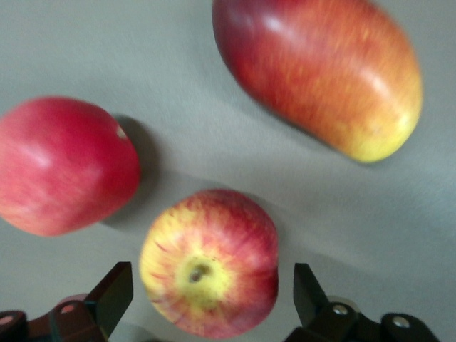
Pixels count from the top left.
the pomegranate at pixel (x=63, y=164) left-right offset relative to the gripper = left by 7 centimetres
gripper-frame up/down to the apple at pixel (x=209, y=272) = up by 2 centimetres
vertical TCP jog to the pomegranate at pixel (x=63, y=164) in wrist frame = up by 7 centimetres
